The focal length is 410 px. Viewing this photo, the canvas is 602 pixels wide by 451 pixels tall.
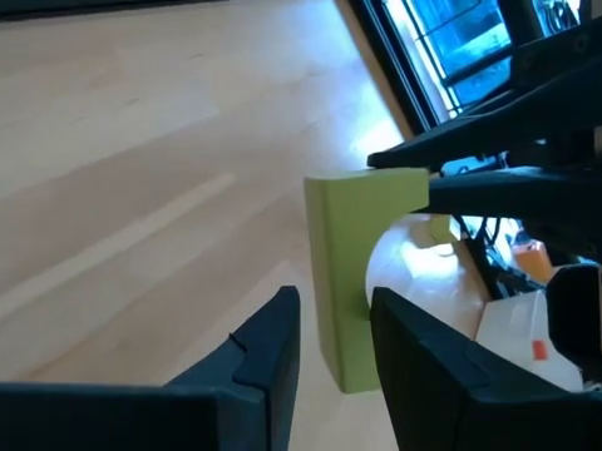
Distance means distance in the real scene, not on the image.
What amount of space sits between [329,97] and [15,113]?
0.33m

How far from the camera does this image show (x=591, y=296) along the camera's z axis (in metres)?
0.16

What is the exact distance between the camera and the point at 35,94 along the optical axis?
9.73 inches

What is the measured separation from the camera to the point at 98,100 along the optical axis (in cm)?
27.6

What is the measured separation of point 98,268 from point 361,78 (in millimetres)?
436

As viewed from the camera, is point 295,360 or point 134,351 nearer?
point 295,360

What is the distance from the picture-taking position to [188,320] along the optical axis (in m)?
0.29

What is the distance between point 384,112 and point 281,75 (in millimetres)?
208

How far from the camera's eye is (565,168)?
152 mm

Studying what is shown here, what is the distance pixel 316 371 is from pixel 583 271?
259mm

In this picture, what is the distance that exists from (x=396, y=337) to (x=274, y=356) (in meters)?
0.03

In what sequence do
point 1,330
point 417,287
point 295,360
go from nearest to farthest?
point 295,360, point 1,330, point 417,287

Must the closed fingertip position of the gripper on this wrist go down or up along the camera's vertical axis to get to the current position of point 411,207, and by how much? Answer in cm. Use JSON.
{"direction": "up", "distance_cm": 2.5}

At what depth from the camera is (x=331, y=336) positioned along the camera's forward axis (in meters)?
0.12

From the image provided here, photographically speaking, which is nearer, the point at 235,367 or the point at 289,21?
the point at 235,367

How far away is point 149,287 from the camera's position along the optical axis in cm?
27.5

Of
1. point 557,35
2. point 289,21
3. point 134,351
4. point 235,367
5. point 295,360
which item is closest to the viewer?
point 235,367

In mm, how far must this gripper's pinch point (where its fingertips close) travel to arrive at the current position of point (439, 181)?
58

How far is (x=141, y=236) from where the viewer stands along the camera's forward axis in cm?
27.8

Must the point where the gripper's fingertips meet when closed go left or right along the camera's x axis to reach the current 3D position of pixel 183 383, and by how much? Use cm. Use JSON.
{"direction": "left", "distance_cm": 2.5}

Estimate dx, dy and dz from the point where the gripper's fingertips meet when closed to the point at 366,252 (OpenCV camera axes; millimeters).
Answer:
(10, -13, 5)

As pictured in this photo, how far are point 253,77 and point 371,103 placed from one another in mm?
220

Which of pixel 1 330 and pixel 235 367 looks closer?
pixel 235 367

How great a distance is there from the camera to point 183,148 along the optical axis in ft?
1.05

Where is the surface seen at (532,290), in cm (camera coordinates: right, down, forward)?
(37.1, 10.4, 65.4)

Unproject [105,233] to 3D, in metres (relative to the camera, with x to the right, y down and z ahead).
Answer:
(-0.127, 0.005, 0.261)

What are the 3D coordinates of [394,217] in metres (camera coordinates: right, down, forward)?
(0.026, -0.002, 0.115)
